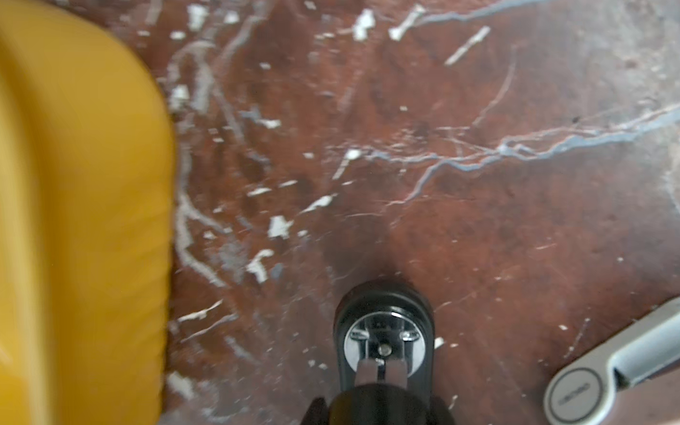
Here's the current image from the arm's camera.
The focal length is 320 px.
The black stapler at 383,311 is at a depth of 109 mm.
The spot at pixel 88,378 is at a depth of 136 mm.
The spot at pixel 357,220 is at a depth of 132 mm.
The spot at pixel 626,106 is at a depth of 89 mm.
The spot at pixel 413,71 is at a depth of 111 mm.
The spot at pixel 450,324 is at a depth of 128 mm.
Between the spot at pixel 290,387 and the spot at pixel 584,398, the object deeper in the scene is the spot at pixel 290,387.
